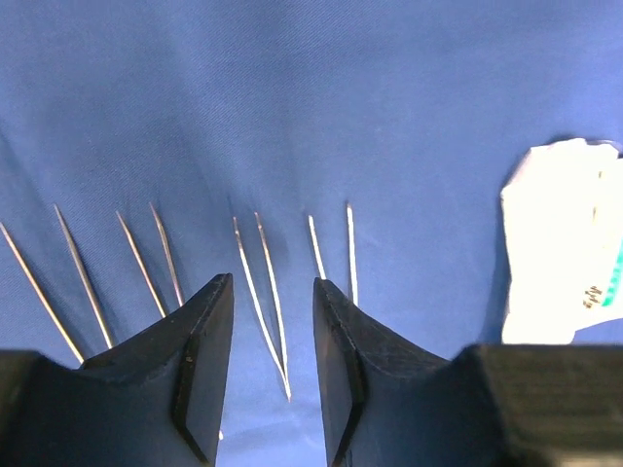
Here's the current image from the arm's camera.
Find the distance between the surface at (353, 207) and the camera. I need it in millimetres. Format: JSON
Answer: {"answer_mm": 165}
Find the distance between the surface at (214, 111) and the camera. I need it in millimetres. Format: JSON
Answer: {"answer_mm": 136}
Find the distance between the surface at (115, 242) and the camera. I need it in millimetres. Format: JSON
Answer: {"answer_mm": 146}
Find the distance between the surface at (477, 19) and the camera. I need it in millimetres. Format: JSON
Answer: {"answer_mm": 147}
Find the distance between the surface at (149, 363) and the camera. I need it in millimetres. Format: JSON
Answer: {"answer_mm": 72}
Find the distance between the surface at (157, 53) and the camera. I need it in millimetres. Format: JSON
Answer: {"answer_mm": 124}
